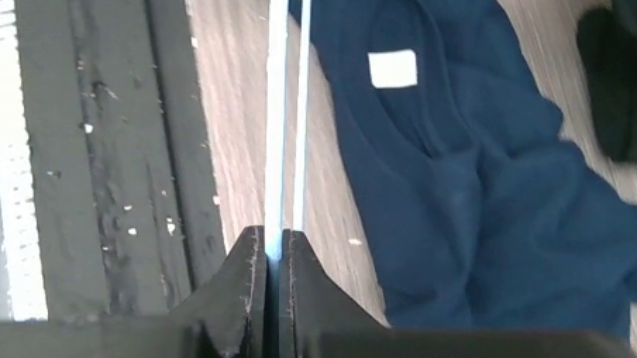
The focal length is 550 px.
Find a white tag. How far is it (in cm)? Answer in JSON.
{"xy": [392, 69], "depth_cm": 41.0}
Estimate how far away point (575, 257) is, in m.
0.35
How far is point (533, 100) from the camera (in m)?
0.38
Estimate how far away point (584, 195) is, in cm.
35.9
